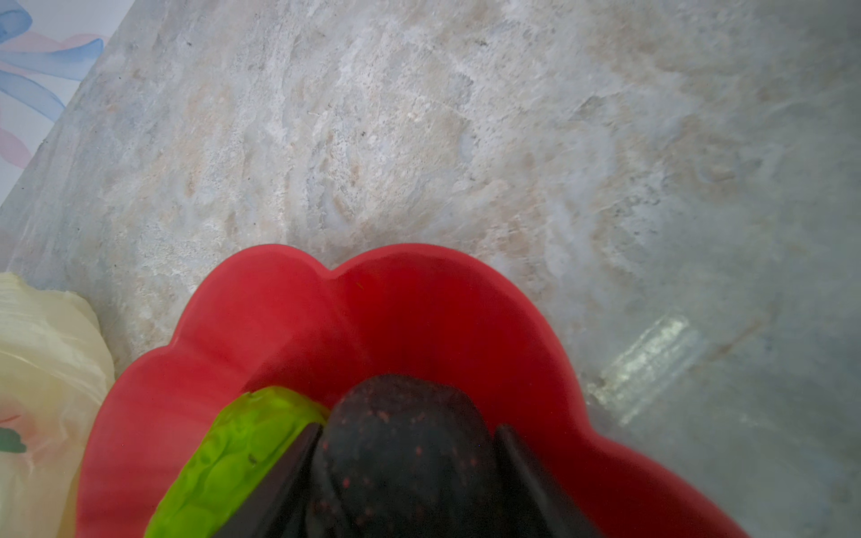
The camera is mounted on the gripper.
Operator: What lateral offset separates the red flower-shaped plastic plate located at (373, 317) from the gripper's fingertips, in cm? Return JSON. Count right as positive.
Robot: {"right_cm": -1.7}
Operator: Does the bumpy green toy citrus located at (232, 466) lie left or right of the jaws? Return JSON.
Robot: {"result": "left"}
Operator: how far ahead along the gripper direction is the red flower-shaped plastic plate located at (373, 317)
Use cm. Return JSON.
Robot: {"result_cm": 3.5}
